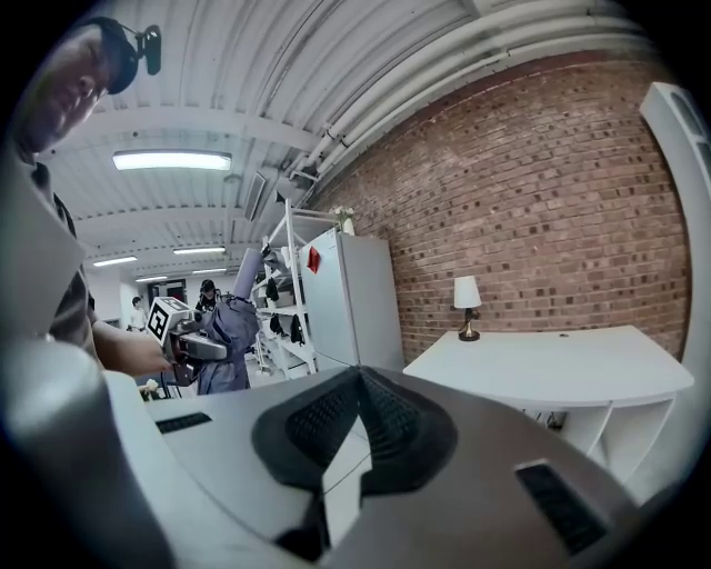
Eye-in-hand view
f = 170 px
[request] How far from the camera would you say the spot at (x=318, y=216) is?
a) 9.8 meters
b) 5.3 meters
c) 1.6 meters
d) 2.9 meters
[reply] c)
[request] hey which is further back, the spot at (x=357, y=359) or the spot at (x=296, y=240)
a) the spot at (x=357, y=359)
b) the spot at (x=296, y=240)
[reply] b)
[request] Which of the spot at (x=476, y=215) and the spot at (x=428, y=326) is at the greater distance from the camera?
a) the spot at (x=476, y=215)
b) the spot at (x=428, y=326)
[reply] b)
[request] camera to the spot at (x=427, y=188) distance pls
a) 0.2 meters
b) 1.1 meters
c) 0.5 meters
[reply] b)
[request] does the spot at (x=417, y=242) sit further than 1.6 meters away from the lens
a) No
b) Yes
[reply] a)
[request] How far is the spot at (x=476, y=215) from the spot at (x=318, y=216)?
a) 2.3 meters
b) 1.4 meters
[reply] b)
